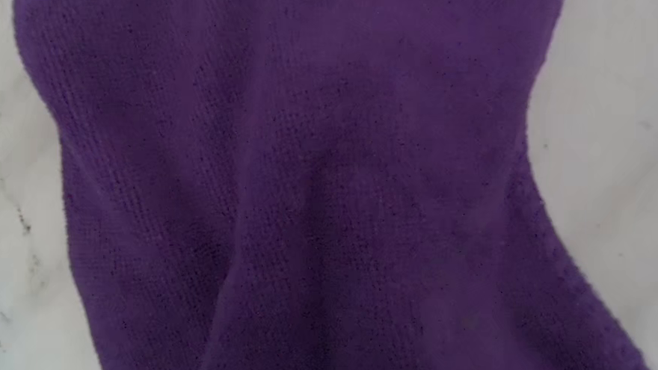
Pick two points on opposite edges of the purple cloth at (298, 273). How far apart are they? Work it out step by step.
True span ~ 10.6 cm
Edge pixels: (89, 318), (549, 221)
Span in the image = sqrt((549 - 89)**2 + (318 - 221)**2) = 470 px
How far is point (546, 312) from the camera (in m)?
0.107
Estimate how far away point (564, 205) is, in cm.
11.8
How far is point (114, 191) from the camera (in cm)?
11.0
